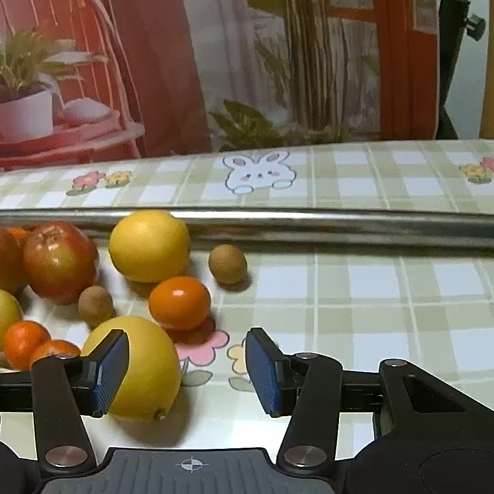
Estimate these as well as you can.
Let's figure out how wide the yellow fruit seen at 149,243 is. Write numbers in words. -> Two inches.
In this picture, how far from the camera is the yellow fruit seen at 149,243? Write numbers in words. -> Eleven inches.
